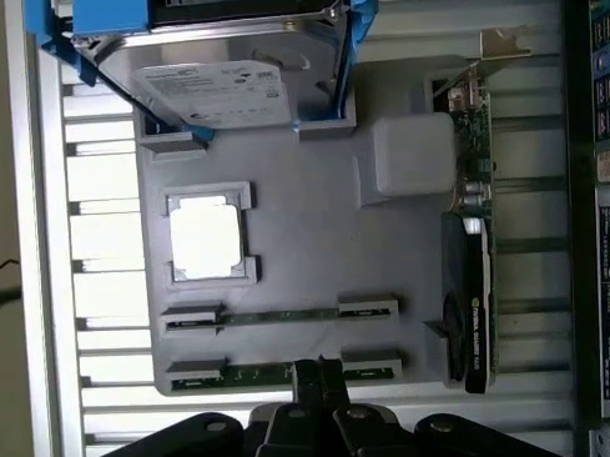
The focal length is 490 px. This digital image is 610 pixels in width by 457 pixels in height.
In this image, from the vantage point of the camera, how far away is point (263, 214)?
314 mm

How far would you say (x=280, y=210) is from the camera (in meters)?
0.314

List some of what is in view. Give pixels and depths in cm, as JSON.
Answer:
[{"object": "grey parts tray", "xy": [307, 232], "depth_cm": 31.4}, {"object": "hard drive", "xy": [220, 89], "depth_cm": 22.5}, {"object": "processor chip", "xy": [208, 240], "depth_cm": 30.1}, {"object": "expansion card", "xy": [474, 292], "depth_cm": 24.3}, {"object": "ram", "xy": [256, 370], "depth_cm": 30.9}]

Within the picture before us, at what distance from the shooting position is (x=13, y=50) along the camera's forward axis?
32.1 centimetres

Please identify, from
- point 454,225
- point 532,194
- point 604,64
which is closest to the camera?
point 454,225

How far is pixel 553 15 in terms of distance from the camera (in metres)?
0.318

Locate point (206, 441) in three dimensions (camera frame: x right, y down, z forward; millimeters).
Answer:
(-20, 42, 95)

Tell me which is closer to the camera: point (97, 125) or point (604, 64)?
point (604, 64)

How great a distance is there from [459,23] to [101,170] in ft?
0.831

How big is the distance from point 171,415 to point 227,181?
6.38 inches

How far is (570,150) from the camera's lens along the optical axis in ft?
1.003

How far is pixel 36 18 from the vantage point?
0.156 metres

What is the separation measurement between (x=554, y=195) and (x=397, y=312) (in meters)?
0.130

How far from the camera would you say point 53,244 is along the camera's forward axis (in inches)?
12.77

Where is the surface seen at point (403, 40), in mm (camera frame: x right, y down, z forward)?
(63, -121, 322)

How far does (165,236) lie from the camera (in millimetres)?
314

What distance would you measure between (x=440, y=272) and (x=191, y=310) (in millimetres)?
159

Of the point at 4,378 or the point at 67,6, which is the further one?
the point at 4,378
